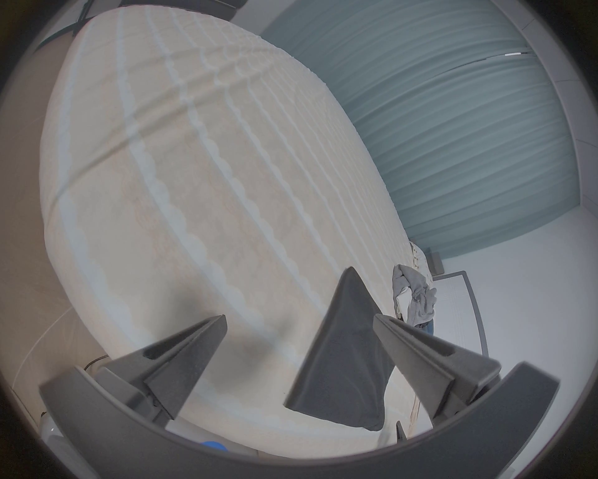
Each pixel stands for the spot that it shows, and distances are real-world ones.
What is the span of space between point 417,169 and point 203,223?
5.532 ft

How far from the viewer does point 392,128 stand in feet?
3.692

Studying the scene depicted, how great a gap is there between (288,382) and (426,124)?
5.843 feet

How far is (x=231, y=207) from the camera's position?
15.6 centimetres

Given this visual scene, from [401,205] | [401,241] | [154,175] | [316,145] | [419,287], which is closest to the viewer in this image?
[154,175]

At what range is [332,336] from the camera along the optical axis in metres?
0.194

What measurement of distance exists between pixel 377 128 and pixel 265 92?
1.385 metres

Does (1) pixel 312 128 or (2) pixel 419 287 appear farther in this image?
(2) pixel 419 287

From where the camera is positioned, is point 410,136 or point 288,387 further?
point 410,136

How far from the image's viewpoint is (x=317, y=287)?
219 mm

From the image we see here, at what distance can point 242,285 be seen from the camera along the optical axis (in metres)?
0.142

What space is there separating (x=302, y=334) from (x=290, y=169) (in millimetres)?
238

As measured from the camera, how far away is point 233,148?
175 mm

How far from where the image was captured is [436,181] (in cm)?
114.2

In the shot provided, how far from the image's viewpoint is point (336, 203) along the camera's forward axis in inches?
13.22

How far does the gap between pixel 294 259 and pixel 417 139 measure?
162.0 centimetres

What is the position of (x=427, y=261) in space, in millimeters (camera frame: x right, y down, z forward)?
(1359, 223, 1413)

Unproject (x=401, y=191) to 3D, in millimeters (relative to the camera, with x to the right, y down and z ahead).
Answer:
(984, -461, 1360)

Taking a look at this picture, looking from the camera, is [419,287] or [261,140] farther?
[419,287]

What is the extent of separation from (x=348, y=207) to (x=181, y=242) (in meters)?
0.353

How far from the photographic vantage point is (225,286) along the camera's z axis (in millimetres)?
130

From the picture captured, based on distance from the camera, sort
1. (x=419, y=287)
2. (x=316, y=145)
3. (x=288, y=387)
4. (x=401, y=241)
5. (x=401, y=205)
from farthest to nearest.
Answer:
(x=401, y=205)
(x=401, y=241)
(x=419, y=287)
(x=316, y=145)
(x=288, y=387)

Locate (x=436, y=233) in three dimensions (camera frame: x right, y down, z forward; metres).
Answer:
(1.414, -0.067, 1.349)
